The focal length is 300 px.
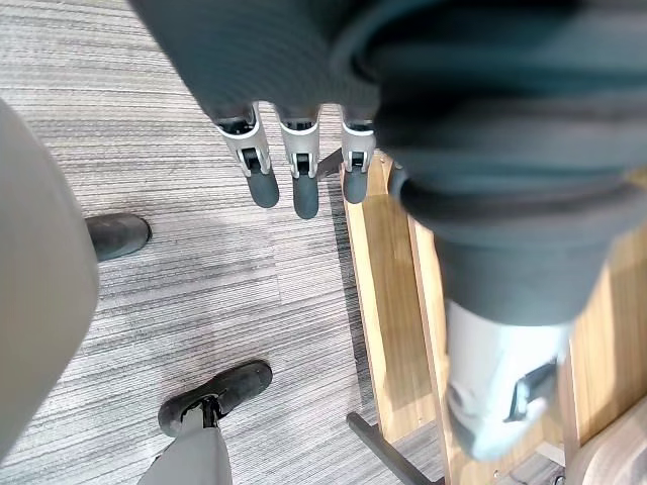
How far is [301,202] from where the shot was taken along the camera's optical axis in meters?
0.166

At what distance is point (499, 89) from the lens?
4.4 cm

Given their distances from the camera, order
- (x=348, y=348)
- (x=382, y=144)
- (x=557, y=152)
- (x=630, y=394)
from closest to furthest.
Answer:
1. (x=557, y=152)
2. (x=382, y=144)
3. (x=630, y=394)
4. (x=348, y=348)

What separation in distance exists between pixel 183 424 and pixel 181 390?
0.181 ft

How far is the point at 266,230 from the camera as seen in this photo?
55.9cm

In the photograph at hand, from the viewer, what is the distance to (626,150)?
4.5 centimetres

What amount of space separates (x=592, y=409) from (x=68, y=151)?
0.676 meters

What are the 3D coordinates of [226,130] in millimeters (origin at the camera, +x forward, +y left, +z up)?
(104, 36, 41)

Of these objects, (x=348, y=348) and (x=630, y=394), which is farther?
(x=348, y=348)

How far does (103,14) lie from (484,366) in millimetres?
649

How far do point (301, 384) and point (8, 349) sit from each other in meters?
0.523

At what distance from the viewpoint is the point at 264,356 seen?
1.840 ft

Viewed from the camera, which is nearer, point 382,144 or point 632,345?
point 382,144

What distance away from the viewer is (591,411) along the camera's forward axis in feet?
0.844

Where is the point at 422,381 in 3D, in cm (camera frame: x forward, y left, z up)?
(59.7, -17.7, -25.7)

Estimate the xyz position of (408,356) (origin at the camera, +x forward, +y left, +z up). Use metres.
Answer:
(0.576, -0.146, -0.200)

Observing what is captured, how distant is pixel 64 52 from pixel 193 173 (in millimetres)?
228

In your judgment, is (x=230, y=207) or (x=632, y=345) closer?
(x=632, y=345)

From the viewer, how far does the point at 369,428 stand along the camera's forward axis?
597mm

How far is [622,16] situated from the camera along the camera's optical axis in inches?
1.47

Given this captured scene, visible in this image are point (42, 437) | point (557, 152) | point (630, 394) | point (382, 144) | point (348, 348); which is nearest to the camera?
point (557, 152)

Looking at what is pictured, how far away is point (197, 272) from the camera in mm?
507

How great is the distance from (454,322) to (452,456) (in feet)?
1.505
